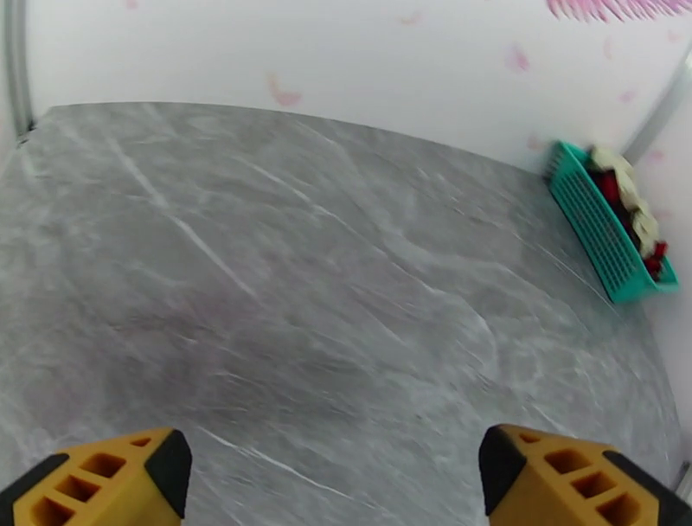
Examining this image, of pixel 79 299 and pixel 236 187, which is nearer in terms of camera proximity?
pixel 79 299

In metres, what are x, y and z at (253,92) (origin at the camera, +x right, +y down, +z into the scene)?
(-0.113, -0.243, 0.442)

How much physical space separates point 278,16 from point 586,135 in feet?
2.09

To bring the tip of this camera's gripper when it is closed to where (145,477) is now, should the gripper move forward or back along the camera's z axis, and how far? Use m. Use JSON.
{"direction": "back", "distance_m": 0.026}

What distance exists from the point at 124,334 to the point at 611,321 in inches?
26.23

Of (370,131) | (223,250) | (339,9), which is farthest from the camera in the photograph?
(370,131)

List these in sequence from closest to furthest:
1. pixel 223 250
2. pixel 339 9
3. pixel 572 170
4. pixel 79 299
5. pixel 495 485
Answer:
pixel 495 485 < pixel 79 299 < pixel 223 250 < pixel 339 9 < pixel 572 170

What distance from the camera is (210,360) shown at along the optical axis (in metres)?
0.26

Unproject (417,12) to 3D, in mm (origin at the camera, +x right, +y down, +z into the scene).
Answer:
(106, -336, 371)

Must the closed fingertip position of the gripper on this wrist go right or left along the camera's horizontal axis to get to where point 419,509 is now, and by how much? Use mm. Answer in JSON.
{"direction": "right", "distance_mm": 63}

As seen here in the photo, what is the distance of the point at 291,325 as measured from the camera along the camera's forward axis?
296mm

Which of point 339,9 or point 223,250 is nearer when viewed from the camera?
point 223,250

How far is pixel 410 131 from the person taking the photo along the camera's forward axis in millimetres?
546

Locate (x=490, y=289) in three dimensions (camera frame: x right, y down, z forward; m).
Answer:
(0.180, 0.022, 0.401)

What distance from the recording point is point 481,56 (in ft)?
1.42

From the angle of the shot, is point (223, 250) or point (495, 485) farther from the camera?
point (223, 250)

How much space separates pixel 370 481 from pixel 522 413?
0.18 metres

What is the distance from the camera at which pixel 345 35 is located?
0.39m

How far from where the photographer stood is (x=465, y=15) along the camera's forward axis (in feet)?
1.23

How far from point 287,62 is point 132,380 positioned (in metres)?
0.41

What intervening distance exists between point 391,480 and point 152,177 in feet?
1.19

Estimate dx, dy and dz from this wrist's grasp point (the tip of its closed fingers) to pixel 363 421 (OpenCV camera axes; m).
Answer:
(0.019, 0.068, 0.175)

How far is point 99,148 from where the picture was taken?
336 millimetres

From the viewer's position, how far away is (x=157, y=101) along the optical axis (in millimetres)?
414

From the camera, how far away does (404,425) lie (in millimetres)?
273

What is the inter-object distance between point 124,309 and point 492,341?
13.90 inches

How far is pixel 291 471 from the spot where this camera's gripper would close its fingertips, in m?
0.17
